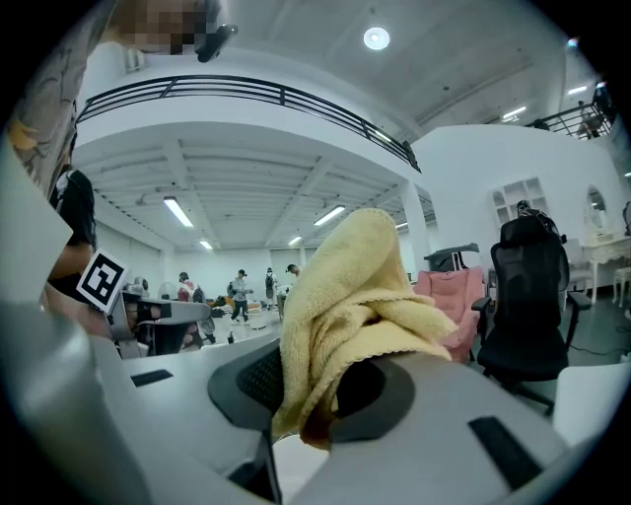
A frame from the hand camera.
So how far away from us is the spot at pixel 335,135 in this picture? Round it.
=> approximately 59 inches
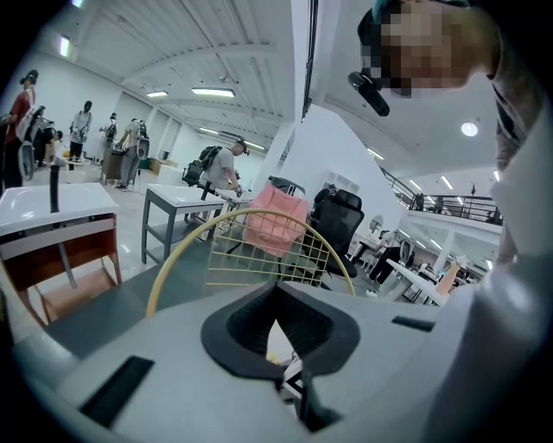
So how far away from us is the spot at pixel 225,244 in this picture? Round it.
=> approximately 59 inches
